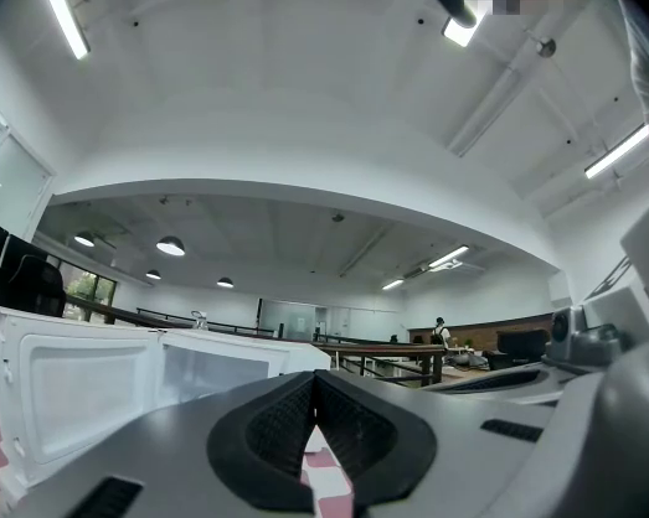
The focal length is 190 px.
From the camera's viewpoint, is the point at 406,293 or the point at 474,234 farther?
the point at 406,293

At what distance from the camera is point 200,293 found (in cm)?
457.7

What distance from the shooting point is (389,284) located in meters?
5.544

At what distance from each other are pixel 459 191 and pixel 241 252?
16.656 ft

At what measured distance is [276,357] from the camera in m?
0.390

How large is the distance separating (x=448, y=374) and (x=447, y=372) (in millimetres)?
129

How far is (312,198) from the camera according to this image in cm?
157.8

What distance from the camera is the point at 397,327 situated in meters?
5.266

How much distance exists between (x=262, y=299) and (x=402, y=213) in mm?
4328

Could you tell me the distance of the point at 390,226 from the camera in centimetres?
387.7

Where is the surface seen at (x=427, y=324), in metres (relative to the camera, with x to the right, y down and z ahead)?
(3.132, 1.901, 5.107)

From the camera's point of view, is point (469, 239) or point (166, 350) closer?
point (166, 350)

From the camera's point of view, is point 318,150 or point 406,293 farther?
point 406,293

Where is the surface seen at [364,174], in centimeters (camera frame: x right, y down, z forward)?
(37.2, -79.1, 167.5)

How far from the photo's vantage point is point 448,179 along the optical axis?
77.35 inches

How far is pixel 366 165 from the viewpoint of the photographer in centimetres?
173.7

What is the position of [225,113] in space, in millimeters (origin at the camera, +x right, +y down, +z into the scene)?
(-1131, -1773, 1776)

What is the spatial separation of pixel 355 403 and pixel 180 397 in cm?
61.8

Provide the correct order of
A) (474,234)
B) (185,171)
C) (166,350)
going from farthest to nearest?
(474,234) > (185,171) > (166,350)

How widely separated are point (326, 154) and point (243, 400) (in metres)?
1.955

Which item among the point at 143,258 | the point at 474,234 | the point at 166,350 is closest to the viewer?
the point at 166,350

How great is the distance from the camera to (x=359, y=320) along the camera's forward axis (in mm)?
5147

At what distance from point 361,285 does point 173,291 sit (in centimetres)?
562.7
